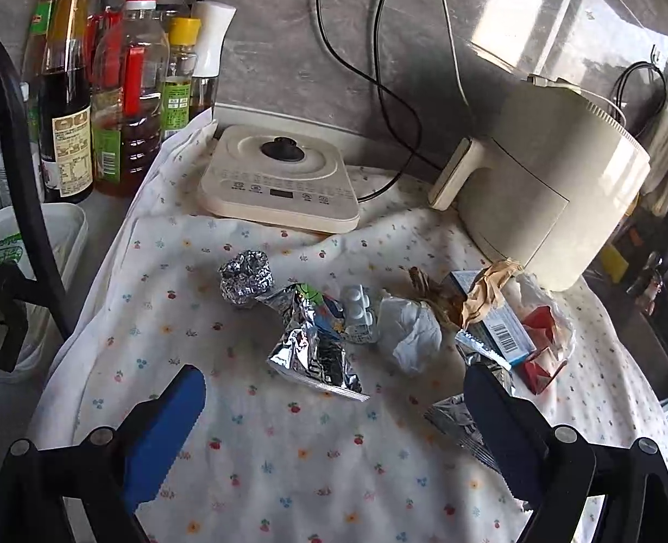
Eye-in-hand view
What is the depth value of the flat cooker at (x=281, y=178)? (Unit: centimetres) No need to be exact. 36
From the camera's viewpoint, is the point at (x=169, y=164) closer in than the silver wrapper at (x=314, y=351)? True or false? False.
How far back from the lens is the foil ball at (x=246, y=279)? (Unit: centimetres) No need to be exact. 23
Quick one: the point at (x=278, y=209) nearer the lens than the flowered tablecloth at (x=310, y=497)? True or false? False.
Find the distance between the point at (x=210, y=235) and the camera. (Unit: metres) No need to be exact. 0.28
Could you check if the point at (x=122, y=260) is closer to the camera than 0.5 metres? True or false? True.
